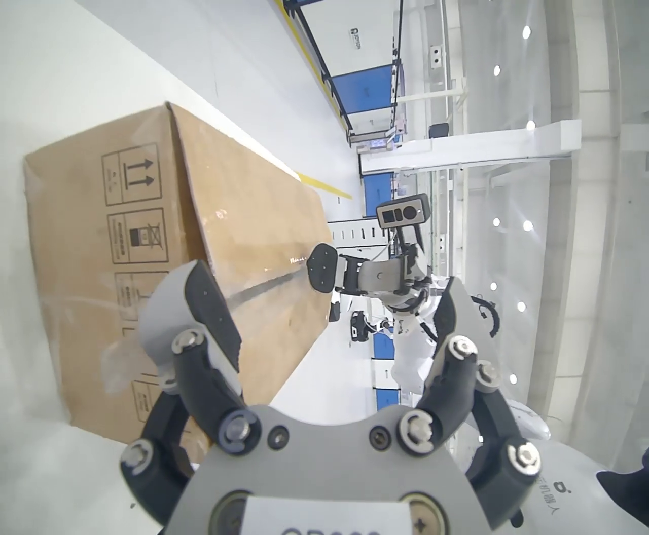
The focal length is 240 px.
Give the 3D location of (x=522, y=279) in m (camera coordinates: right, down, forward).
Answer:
(4.569, 0.288, 5.653)

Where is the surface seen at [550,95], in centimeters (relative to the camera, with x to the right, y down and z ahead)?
(401.0, -315.5, 402.2)

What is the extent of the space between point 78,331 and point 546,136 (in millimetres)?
6306

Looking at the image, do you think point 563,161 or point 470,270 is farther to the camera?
point 470,270

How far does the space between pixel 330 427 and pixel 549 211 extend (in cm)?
657.5

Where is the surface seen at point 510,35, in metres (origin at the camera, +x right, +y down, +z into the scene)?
(3.572, -4.661, 4.327)

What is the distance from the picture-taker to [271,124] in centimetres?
190.1

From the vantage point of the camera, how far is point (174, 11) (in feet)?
3.22

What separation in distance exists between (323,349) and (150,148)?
3.16 metres

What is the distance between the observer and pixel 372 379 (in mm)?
6355

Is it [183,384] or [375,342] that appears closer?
[183,384]

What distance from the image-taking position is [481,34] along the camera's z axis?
473.4 cm

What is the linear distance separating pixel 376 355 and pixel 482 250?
3.90 meters

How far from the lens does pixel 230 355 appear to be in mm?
90

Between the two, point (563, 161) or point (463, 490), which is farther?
point (563, 161)

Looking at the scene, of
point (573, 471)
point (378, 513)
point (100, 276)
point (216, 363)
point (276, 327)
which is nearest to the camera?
point (378, 513)

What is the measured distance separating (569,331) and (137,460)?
658.5cm

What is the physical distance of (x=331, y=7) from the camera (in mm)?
2257

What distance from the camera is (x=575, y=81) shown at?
3633mm

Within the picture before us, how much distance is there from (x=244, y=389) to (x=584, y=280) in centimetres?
630.9

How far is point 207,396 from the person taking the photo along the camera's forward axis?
0.210 feet

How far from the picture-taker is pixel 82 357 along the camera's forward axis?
0.17 metres

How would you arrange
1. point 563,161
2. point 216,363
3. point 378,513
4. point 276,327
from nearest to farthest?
point 378,513
point 216,363
point 276,327
point 563,161
